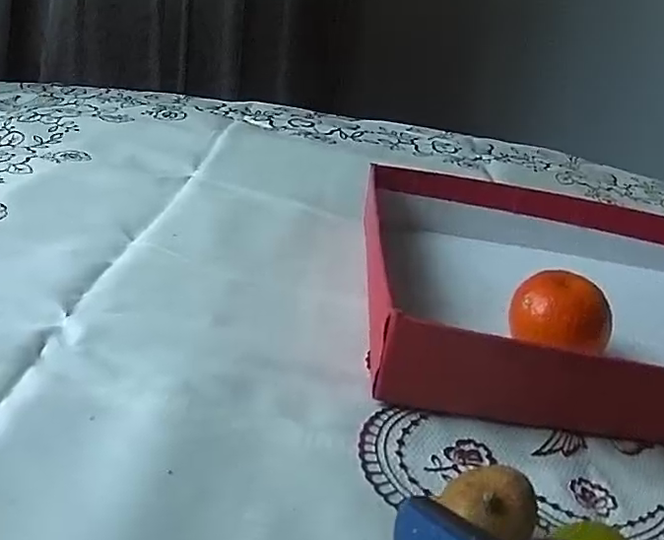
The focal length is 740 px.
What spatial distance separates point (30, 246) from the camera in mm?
325

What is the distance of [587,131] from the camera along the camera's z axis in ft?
3.89

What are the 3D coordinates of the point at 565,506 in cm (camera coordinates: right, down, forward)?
(8.0, 7.4, 22.4)

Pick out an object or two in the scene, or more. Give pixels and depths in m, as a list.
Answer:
- tray (568,389): 0.250 m

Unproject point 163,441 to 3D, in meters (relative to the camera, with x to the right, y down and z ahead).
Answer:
(-0.051, 0.053, 0.217)

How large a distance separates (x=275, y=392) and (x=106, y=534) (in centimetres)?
8.8

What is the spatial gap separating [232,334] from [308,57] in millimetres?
1106

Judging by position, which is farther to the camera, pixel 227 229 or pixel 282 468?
pixel 227 229

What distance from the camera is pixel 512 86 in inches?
48.48

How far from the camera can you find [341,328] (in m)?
0.30

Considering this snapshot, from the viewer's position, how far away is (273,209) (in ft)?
1.36

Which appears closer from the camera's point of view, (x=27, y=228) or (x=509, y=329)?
(x=509, y=329)

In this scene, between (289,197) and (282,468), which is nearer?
(282,468)

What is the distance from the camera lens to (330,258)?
36.5 cm

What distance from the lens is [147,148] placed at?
49.4 centimetres

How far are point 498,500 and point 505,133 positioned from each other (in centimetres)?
114.5

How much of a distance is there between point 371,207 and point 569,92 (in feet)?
3.16

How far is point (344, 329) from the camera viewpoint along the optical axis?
301 millimetres
